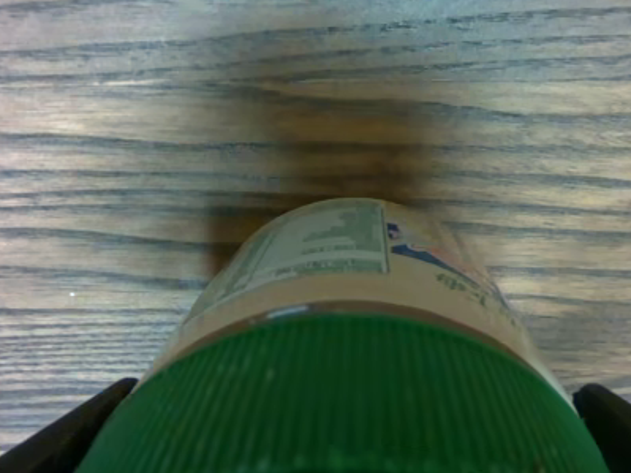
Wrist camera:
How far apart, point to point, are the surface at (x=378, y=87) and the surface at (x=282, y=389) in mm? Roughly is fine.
74
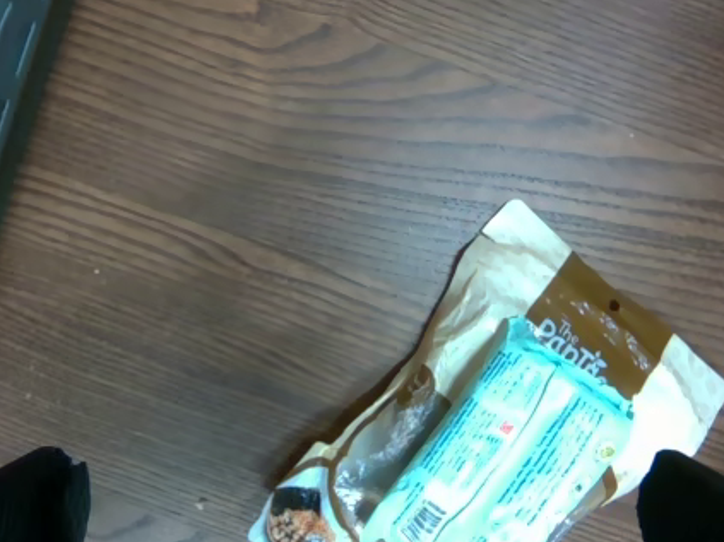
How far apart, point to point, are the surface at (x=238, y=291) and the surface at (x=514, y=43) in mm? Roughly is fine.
197
